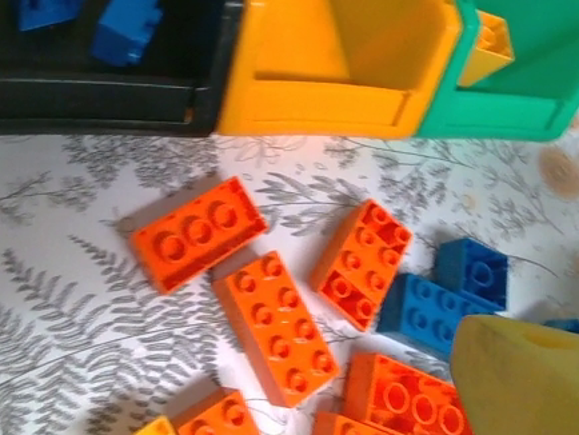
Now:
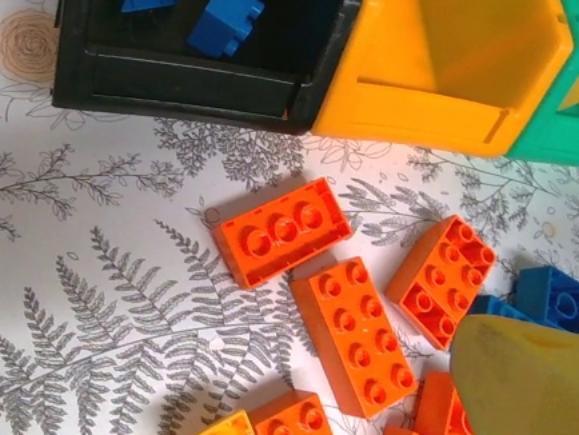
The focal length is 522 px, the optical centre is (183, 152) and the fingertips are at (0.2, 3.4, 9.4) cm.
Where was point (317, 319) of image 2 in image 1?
[239, 316]
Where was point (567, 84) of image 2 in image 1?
[461, 62]
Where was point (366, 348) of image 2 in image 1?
[285, 340]
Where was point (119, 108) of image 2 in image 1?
[17, 130]
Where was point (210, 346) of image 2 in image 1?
[133, 354]
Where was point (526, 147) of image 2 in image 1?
[433, 125]
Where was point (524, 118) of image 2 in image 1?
[426, 98]
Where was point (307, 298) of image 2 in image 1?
[228, 296]
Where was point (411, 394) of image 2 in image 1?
[338, 377]
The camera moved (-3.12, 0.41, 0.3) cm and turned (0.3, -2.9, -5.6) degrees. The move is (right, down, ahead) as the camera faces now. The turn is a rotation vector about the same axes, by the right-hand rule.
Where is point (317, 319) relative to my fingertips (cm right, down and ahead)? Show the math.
Match in image 1: (239, 316)
Lens distortion: small
Corrected for the turn = (239, 316) rotated by (-0.3, 2.9, 5.6) degrees = (249, 326)
Parallax in x = 249 - 317 = -68 px
Pixels from centre = 249 - 183 = 66 px
Depth = (focal length × move right - pixels from centre × move ahead) / parallax = (522 × (-3.12) - 66 × 0.3) / (-68) = (-1628.64 - 19.8) / (-68) = -1648.44 / (-68) = 24.2 cm
Right of the camera = (x - centre x) × depth / focal length = (317 - 183) × 24.2 / 522 = 6.2 cm
Down from the camera = (y - centre y) × depth / focal length = (319 - 152) × 24.2 / 522 = 7.7 cm
From the fingertips = (right, down, depth) - fingertips = (6.2, 7.7, 24.2) - (0.2, 3.4, 9.4) = (6.0, 4.3, 14.8) cm
Between the fingers? no
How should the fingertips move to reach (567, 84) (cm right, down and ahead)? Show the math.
Match in image 1: (461, 62)
Lens distortion: small
Corrected for the turn = (461, 62) rotated by (-0.3, 2.9, 5.6) degrees = (503, 92)
Parallax in x = 503 - 567 = -64 px
Pixels from centre = 503 - 183 = 320 px
Depth = (focal length × move right - pixels from centre × move ahead) / parallax = (522 × (-3.12) - 320 × 0.3) / (-64) = (-1628.64 - 96) / (-64) = -1724.64 / (-64) = 26.9 cm
Right of the camera ≈ 20.1 cm
Down from the camera ≈ -3.6 cm
From the fingertips = (right, down, depth) - fingertips = (20.1, -3.6, 26.9) - (0.2, 3.4, 9.4) = (19.9, -7.0, 17.5) cm
Between the fingers? no
